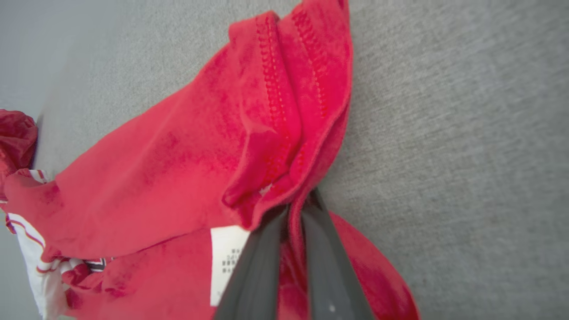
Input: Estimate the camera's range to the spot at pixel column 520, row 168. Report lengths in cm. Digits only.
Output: 6.4
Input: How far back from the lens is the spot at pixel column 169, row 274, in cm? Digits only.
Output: 13.0
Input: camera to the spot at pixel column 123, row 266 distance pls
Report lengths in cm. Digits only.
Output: 15.4
